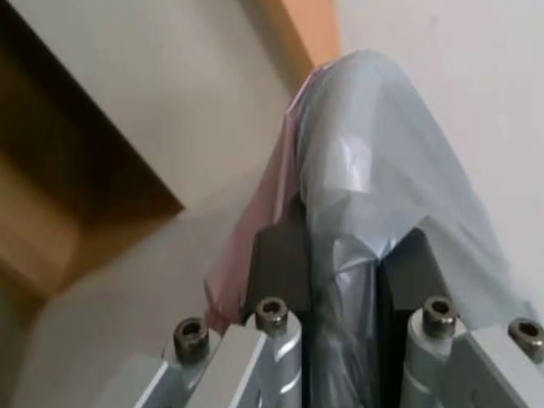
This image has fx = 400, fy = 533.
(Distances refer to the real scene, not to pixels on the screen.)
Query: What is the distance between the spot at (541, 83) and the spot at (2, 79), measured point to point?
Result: 0.777m
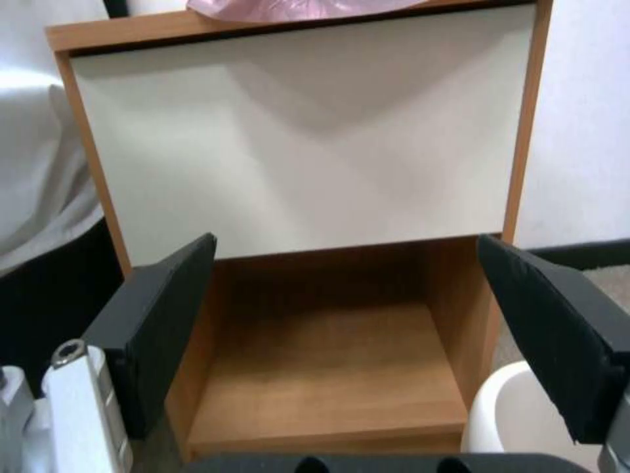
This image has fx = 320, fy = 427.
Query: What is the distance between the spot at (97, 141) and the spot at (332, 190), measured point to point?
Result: 0.196m
